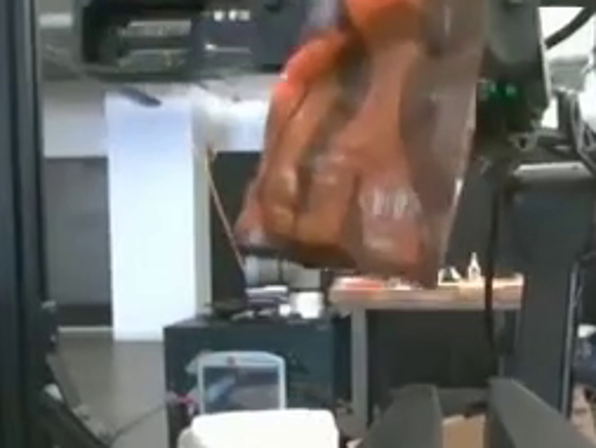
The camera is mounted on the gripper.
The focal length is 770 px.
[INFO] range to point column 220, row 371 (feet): 8.3
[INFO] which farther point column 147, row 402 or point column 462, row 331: point column 147, row 402
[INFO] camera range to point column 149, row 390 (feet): 12.9
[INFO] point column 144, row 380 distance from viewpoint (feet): 13.3
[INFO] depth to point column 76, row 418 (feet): 1.7
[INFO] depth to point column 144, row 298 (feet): 15.4
